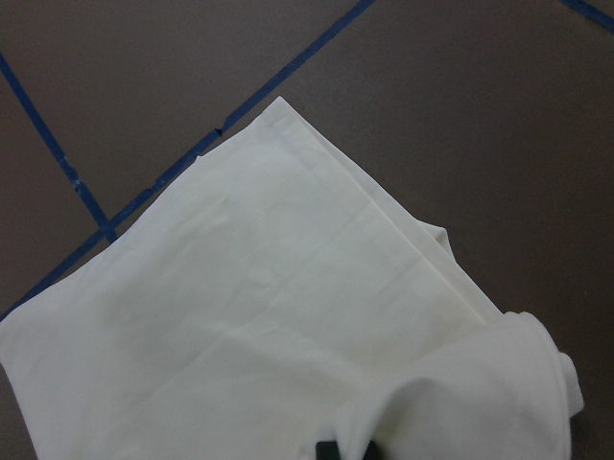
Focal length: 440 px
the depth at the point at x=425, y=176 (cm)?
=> 32.2 cm
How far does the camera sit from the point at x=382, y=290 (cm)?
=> 30.1 cm
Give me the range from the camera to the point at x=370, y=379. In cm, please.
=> 28.6 cm
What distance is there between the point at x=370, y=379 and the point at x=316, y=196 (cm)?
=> 13.5 cm
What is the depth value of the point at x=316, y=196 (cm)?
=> 33.4 cm
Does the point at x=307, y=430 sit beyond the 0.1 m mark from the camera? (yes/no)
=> Yes
